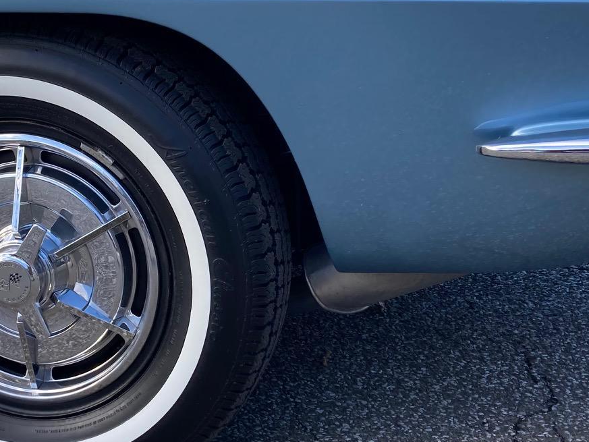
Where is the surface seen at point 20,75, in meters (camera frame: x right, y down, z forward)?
(-0.46, -0.24, 1.54)

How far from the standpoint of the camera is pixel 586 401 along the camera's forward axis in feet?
6.89

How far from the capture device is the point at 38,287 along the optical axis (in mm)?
1658

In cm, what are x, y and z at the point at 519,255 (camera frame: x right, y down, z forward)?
(38, 6, 160)

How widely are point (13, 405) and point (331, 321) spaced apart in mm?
1019

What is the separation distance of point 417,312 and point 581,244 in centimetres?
102

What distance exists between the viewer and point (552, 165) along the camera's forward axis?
149 cm

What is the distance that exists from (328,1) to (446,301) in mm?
1402

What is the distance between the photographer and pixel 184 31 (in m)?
1.48

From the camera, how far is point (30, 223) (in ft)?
5.45

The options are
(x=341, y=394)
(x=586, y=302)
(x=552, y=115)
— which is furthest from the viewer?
(x=586, y=302)

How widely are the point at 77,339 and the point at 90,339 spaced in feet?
0.08

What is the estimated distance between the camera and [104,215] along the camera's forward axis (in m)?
1.63

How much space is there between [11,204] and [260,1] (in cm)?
59

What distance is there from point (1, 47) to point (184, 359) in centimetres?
62

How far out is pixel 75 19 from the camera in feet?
5.19

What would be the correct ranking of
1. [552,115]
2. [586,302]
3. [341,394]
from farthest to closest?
[586,302] > [341,394] > [552,115]

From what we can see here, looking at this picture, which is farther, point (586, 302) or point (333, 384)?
point (586, 302)

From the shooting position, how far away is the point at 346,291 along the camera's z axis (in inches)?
67.0

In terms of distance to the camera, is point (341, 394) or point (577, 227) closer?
point (577, 227)

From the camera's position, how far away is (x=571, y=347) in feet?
7.81

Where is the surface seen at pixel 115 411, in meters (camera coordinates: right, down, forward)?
(-0.32, 0.34, 1.66)
